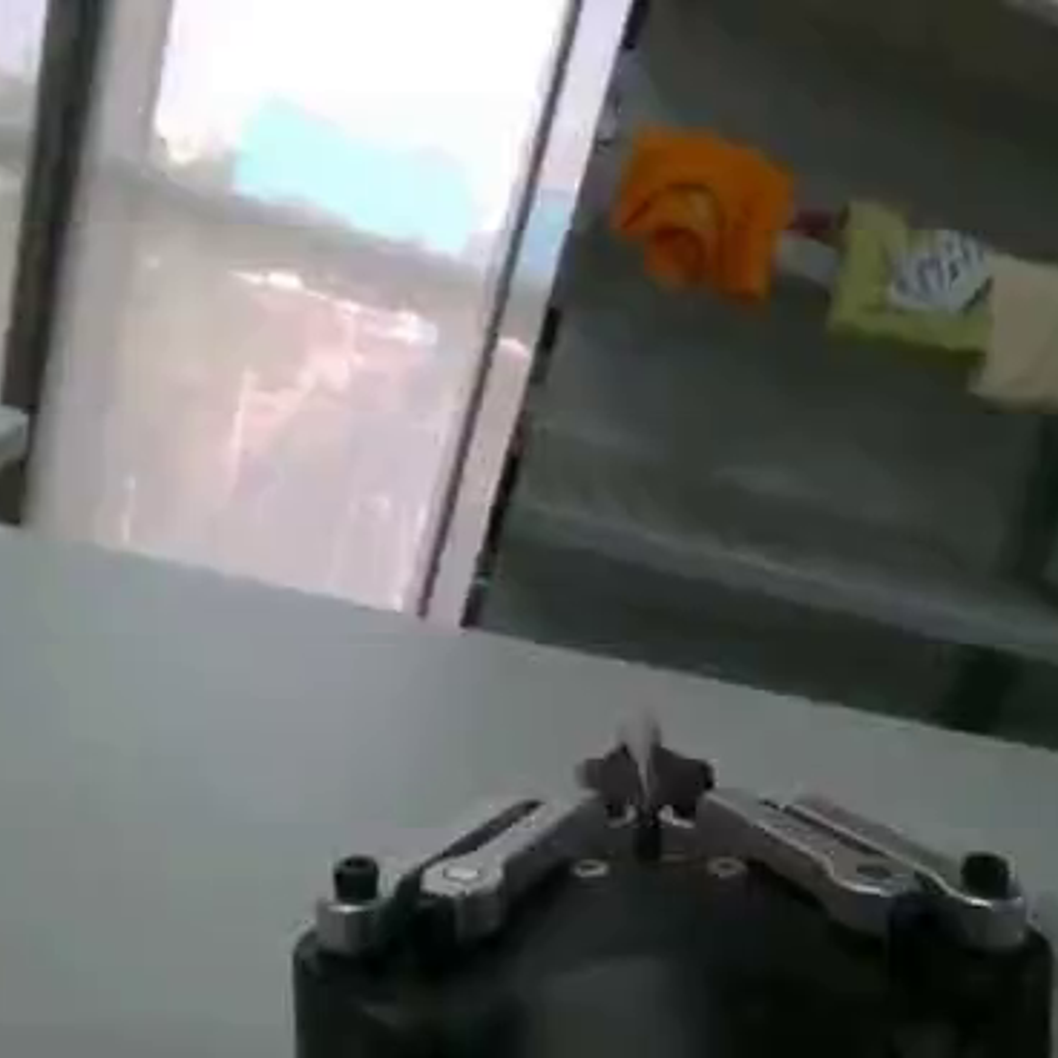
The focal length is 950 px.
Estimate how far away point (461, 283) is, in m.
1.542
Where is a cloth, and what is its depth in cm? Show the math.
Location: (705, 196)
Edge pixels: (620, 191), (778, 235)
Span in the image = √((778 − 620)² + (235 − 191)²) = 164 px
True span ≈ 17.7 cm
Distance = focal length × true span / span in the image = 950 × 17.7 / 164 = 102.5 cm
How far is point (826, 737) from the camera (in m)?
0.527
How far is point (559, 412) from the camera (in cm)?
143.9
